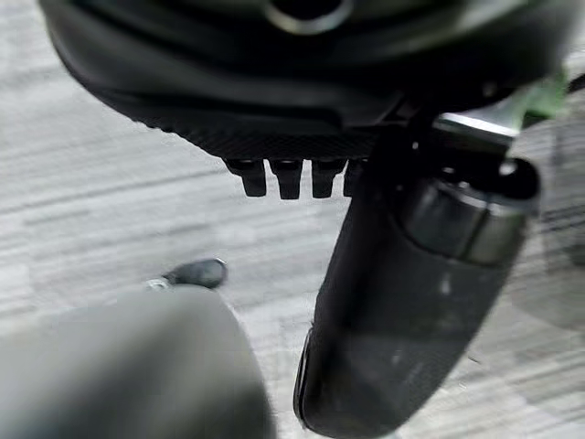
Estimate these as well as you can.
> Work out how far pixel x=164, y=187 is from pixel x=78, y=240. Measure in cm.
around 20.5 centimetres
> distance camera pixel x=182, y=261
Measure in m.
around 0.581 metres
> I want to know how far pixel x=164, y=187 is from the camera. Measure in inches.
around 23.1 inches
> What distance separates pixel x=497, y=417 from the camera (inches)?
around 23.4 inches
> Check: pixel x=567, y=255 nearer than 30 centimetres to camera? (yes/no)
no
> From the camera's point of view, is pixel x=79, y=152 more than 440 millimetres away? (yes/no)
yes
